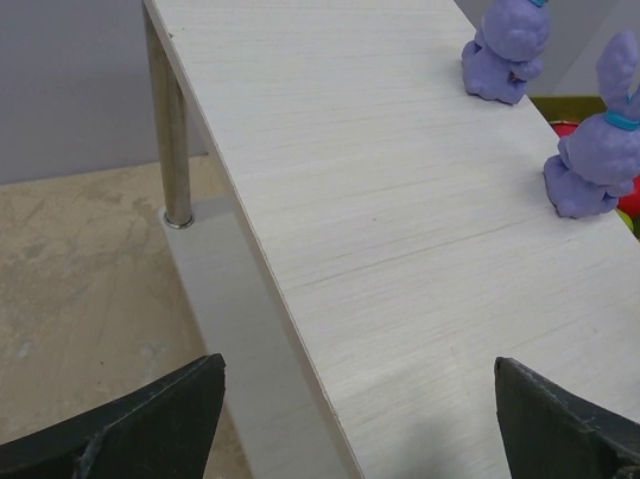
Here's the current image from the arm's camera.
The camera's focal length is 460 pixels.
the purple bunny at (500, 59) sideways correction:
3.0 inches right
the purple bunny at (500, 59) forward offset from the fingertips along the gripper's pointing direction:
7.3 inches
